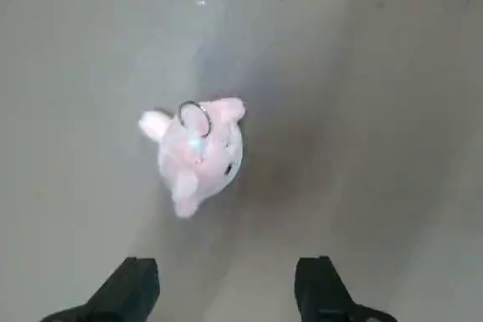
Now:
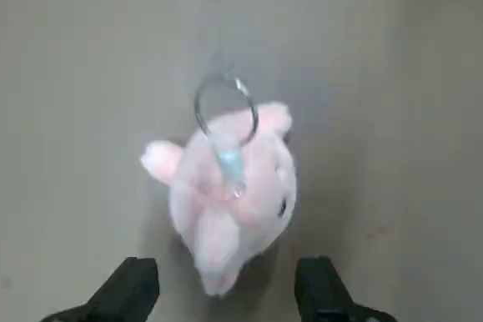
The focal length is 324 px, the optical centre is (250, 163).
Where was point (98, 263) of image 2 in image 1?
[103, 191]
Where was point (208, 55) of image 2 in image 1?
[195, 51]
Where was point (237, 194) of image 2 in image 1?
[199, 160]
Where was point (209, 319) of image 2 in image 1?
[177, 237]
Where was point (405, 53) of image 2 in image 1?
[339, 68]
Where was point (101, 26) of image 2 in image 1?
[115, 17]
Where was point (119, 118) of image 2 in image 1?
[124, 90]
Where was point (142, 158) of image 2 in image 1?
[139, 122]
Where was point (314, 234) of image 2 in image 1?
[256, 189]
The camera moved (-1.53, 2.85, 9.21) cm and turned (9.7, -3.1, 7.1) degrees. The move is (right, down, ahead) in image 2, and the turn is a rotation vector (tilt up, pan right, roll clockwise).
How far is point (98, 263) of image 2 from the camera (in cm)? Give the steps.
Same point in image 1: (103, 191)
Lens distortion: small
Corrected for the turn = (103, 191) rotated by (-9.7, 3.1, -7.1) degrees = (127, 264)
Parallax in x = 127 − 98 = 29 px
Pixels from centre = 127 − 250 = -123 px
Depth = (focal length × move right − pixels from centre × move ahead) / parallax = (324 × (-1.53) − (-123) × 9.21) / 29 = (-495.72 − (-1132.83)) / 29 = 637.11 / 29 = 22.0 cm
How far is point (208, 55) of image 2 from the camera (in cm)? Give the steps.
Same point in image 1: (195, 51)
Lens distortion: small
Corrected for the turn = (195, 51) rotated by (-9.7, 3.1, -7.1) degrees = (205, 116)
Parallax in y = 116 − 55 = 61 px
Pixels from centre = 116 − 163 = -47 px
Depth = (focal length × move down − pixels from centre × move ahead) / parallax = (324 × 2.85 − (-47) × 9.21) / 61 = (923.4 − (-432.87)) / 61 = 1356.27 / 61 = 22.2 cm
